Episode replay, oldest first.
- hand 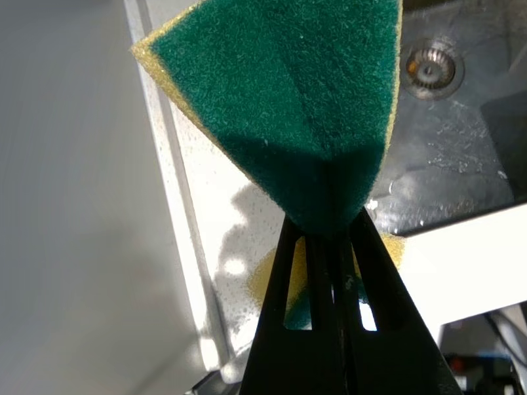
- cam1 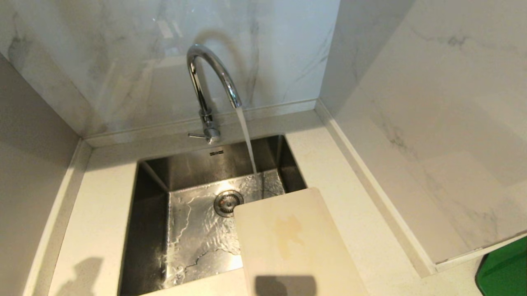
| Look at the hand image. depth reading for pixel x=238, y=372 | 45.9 cm. |
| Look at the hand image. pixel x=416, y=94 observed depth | 73.5 cm. |
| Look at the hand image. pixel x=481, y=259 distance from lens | 45.3 cm. |
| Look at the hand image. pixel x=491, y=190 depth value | 67.9 cm. |
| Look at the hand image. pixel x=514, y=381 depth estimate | 103.8 cm. |
